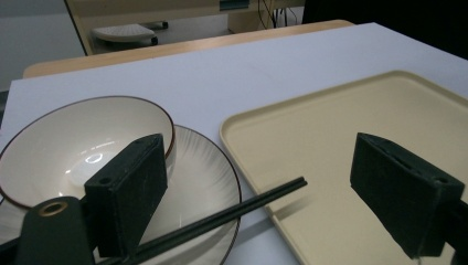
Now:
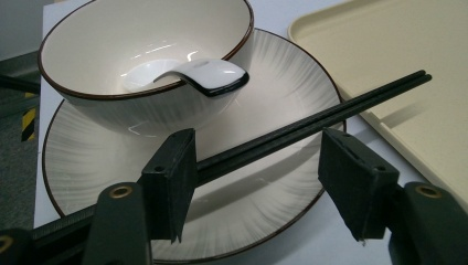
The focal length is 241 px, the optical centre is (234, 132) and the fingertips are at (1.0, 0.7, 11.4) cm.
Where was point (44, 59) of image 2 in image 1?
out of view
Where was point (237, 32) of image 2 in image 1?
[163, 134]
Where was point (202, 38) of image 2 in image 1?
[135, 136]
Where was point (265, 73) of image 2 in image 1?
[195, 165]
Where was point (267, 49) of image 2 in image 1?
[198, 146]
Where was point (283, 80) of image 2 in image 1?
[208, 172]
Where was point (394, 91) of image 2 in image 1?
[280, 193]
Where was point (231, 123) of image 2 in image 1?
[160, 210]
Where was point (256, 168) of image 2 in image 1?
[173, 254]
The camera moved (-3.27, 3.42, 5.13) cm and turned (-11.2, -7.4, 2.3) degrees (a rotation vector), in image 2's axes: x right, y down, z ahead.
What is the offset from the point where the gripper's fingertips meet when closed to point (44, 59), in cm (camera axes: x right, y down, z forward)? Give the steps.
Match in image 1: out of view, so can't triangulate
Depth ≈ 12.1 cm
Right of the camera ≈ -9.7 cm
Down from the camera ≈ -3.8 cm
From the fingertips = (right, down, depth) - fingertips = (-9.7, -3.8, 12.1) - (1.0, 0.7, 11.4) = (-10.7, -4.5, 0.7) cm
Is that point where the fingertips would close? no
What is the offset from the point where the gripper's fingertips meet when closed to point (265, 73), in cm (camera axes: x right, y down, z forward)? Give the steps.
Match in image 1: (195, 165)
Lens distortion: small
With the camera's turn undone = (195, 165) rotated by (11.2, 7.4, -2.3) degrees = (227, 118)
Shift in y = 118 - 73 = 45 px
Pixels from centre = 118 - 132 = -14 px
Depth = (focal length × move down - pixels from centre × move ahead) / shift = (241 × 3.42 - (-14) × 5.13) / 45 = (824.22 - (-71.82)) / 45 = 896.04 / 45 = 19.9 cm
Right of the camera = (x - centre x) × depth / focal length = (265 - 234) × 19.9 / 241 = 2.6 cm
Down from the camera = (y - centre y) × depth / focal length = (73 - 132) × 19.9 / 241 = -4.9 cm
From the fingertips = (right, down, depth) - fingertips = (2.6, -4.9, 19.9) - (1.0, 0.7, 11.4) = (1.6, -5.6, 8.5) cm
Is that point where the fingertips would close? no
